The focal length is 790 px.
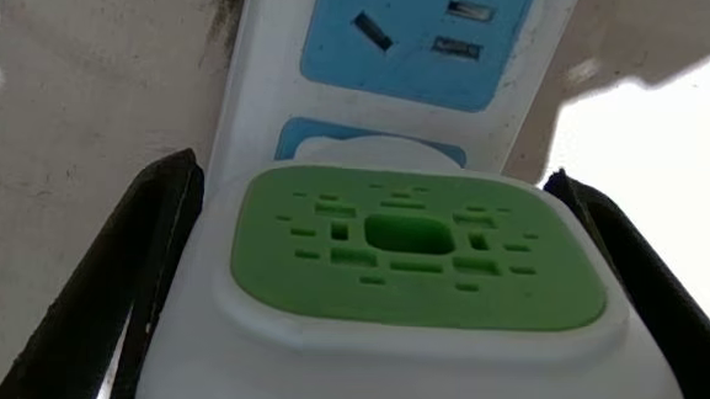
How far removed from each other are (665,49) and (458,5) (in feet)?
0.223

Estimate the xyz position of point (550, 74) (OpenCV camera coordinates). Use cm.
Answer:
(4.2, -2.7, 17.5)

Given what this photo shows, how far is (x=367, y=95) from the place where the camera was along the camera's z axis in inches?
5.27

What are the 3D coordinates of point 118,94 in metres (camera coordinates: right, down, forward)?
(-0.049, -0.022, 0.162)

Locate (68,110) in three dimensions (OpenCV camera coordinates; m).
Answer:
(-0.061, -0.019, 0.164)

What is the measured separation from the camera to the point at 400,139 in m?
0.137

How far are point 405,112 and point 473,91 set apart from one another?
12 millimetres

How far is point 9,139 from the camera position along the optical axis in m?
0.167

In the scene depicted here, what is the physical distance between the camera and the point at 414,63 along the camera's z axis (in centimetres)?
13.3

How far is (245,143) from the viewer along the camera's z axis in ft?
0.440

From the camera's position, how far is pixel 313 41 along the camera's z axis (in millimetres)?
129

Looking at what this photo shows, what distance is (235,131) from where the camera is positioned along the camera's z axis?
0.133 metres

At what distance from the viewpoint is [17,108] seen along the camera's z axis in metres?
0.163

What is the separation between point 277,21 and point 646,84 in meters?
0.091

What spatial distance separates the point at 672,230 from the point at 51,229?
0.490 feet

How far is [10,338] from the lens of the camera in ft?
0.637
